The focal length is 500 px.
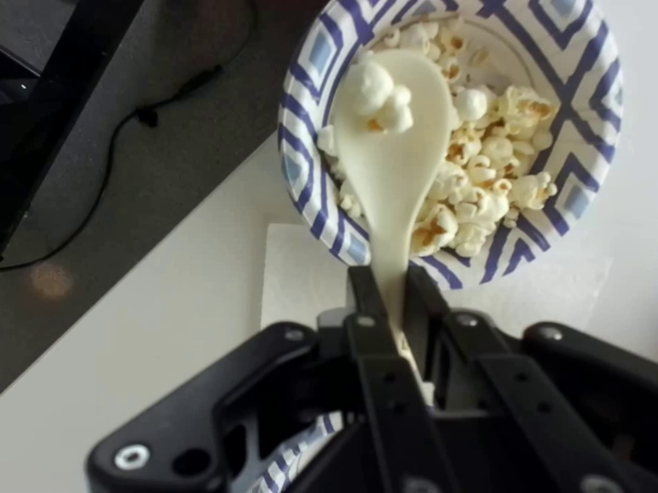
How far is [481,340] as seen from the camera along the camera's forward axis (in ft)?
0.40

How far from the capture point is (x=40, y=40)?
892 mm

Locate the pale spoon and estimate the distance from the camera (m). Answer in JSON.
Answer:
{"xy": [395, 168], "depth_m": 0.163}

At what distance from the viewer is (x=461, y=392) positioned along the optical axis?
0.12 meters

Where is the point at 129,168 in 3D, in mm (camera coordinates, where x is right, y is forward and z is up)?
(-421, 1037, 164)

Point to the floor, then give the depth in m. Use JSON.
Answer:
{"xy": [196, 179], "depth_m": 1.061}

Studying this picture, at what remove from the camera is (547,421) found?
0.09 m

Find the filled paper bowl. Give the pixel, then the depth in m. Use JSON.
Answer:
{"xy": [597, 90], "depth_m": 0.227}

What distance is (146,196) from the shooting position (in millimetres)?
1062

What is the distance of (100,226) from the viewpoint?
1072 mm

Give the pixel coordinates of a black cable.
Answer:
(103, 179)

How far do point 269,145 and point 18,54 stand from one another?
0.89 meters

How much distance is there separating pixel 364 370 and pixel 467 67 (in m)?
0.19

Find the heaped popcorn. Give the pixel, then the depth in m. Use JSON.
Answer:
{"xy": [480, 199], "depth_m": 0.230}

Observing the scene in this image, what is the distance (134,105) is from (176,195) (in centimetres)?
20.0

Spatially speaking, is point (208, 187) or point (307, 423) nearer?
point (307, 423)

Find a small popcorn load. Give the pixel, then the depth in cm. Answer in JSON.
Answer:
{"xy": [376, 96], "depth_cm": 15.9}

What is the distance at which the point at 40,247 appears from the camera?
3.517 ft

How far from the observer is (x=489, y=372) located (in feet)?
0.33

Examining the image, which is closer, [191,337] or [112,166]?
[191,337]

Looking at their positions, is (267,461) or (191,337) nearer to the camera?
(267,461)

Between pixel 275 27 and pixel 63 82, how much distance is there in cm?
40.5

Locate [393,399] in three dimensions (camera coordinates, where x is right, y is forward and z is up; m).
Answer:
(0.012, 0.092, -0.028)
